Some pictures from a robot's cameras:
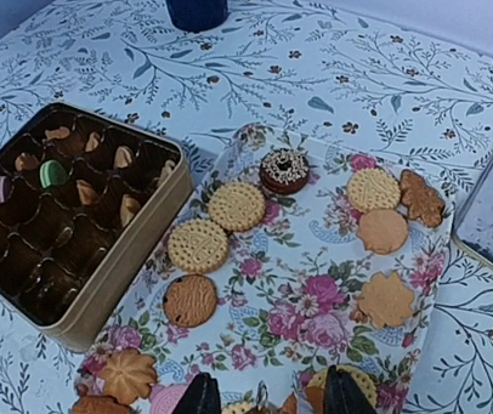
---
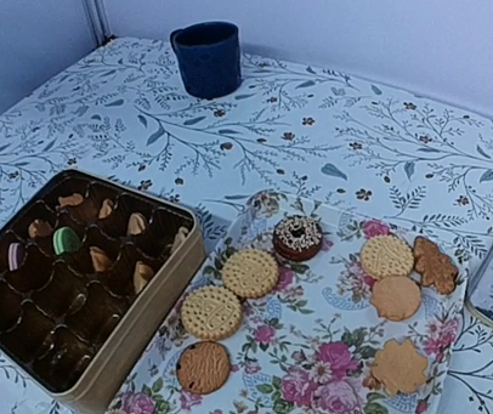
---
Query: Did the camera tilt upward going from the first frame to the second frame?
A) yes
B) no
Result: A
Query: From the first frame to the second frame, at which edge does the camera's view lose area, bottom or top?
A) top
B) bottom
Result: B
